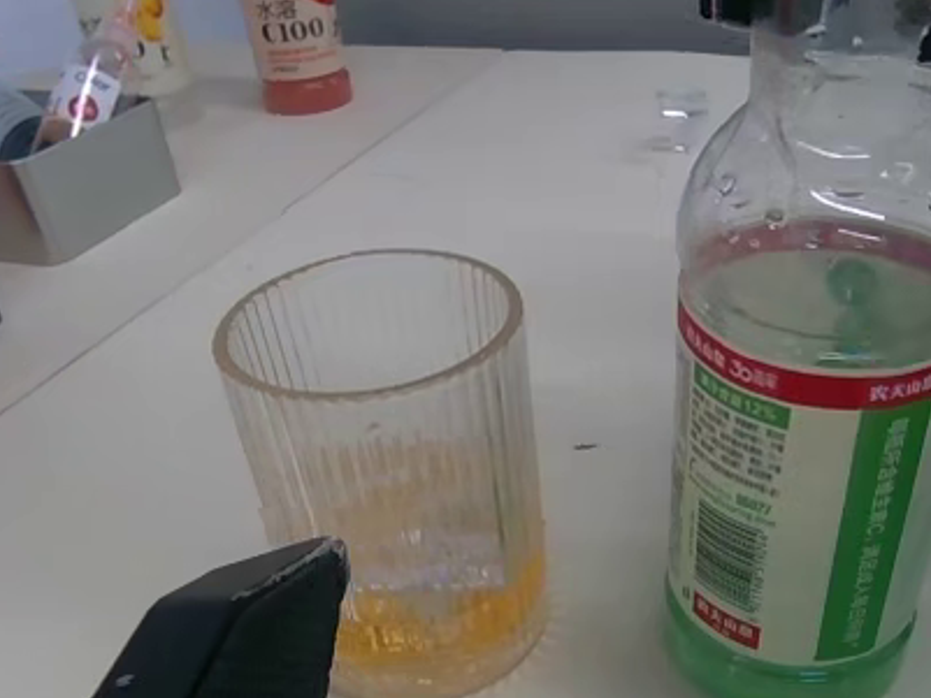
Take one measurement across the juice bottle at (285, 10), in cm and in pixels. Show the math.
Actual size ≈ 6.0 cm
Edge pixels: (247, 19), (335, 0)
Apparent size = √((335 − 247)² + (19 − 0)²) = 90 px
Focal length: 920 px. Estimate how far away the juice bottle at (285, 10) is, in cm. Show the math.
Distance from the camera = focal length × actual size ÷ apparent size = 920 × 6.0 ÷ 90 = 61.3 cm
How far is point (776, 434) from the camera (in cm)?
18.0
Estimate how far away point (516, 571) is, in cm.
23.0
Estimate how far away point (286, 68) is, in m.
0.618
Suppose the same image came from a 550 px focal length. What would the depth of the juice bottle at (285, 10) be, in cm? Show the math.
Distance from the camera = focal length × actual size ÷ apparent size = 550 × 6.0 ÷ 90 = 36.7 cm
